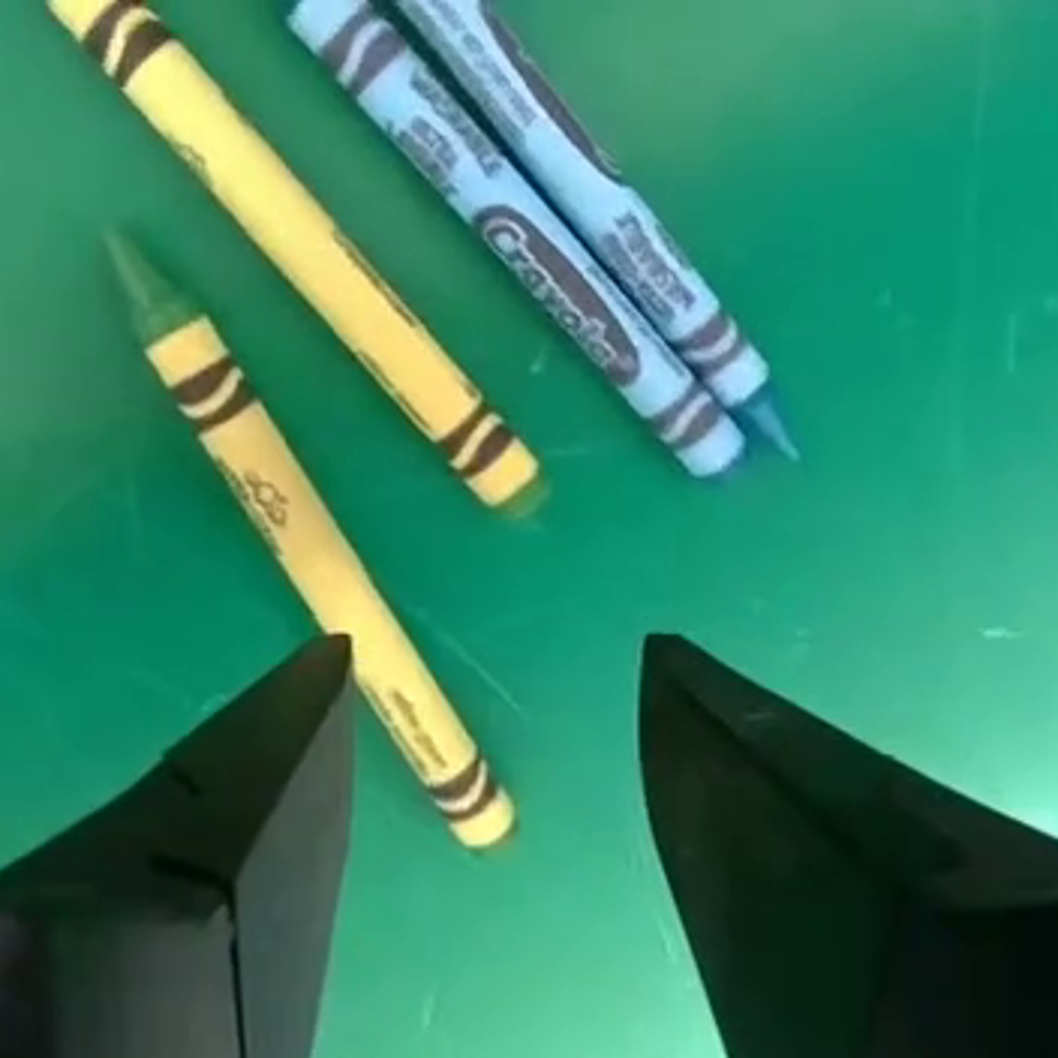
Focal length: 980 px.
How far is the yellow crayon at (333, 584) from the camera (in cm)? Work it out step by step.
Physical size: about 9.1 cm
Opposite edges: (115, 239), (496, 841)
Size in pixels = sqrt((496 - 115)^2 + (841 - 239)^2) = 712 px
Distance = focal length * physical size / size in pixels = 980 * 9.1 / 712 = 12.5 cm
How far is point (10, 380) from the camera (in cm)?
11.4
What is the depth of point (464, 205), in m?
0.119
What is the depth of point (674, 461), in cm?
13.5
